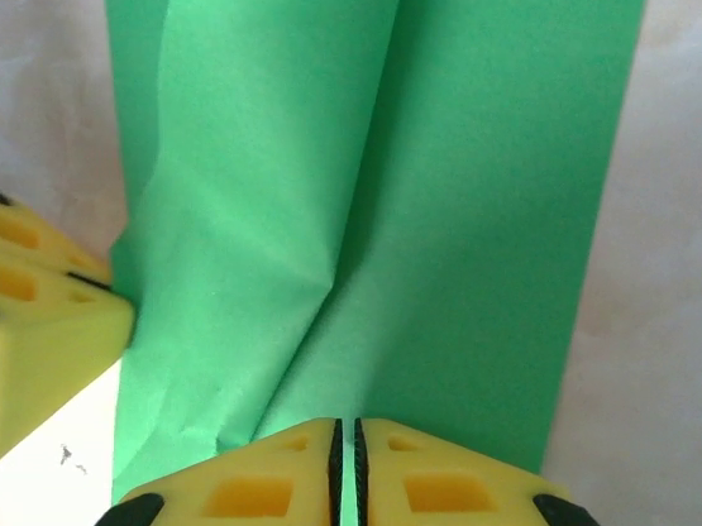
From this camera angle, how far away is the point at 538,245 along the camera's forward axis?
7.6 cm

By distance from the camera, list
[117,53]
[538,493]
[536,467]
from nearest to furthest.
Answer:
[538,493] < [536,467] < [117,53]

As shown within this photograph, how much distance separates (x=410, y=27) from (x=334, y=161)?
0.025m

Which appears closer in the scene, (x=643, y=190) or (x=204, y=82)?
(x=643, y=190)

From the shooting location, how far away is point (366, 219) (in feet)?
0.289

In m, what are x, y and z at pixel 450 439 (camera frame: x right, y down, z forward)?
(0.018, 0.032, 0.090)

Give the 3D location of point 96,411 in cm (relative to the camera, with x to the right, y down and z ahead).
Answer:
(-7.1, 4.1, 13.8)

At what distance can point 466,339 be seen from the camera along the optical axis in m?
0.085

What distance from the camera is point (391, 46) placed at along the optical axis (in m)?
0.080

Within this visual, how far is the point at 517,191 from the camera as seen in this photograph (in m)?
0.076

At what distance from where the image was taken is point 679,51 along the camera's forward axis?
0.063m

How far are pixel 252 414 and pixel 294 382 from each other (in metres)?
0.013

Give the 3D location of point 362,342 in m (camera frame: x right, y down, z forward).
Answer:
(0.002, 0.015, 0.094)

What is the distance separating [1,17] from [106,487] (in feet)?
0.422

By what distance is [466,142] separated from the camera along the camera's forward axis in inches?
3.05

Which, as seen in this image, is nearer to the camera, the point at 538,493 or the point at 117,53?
the point at 538,493

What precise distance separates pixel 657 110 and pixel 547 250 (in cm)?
2.4

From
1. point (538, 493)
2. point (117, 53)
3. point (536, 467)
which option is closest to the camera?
point (538, 493)

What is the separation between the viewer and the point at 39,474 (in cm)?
15.9

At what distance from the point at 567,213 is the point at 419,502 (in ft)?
0.156

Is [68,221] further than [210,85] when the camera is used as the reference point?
Yes

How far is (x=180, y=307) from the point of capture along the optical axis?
11.0 centimetres

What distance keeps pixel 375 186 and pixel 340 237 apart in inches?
0.44
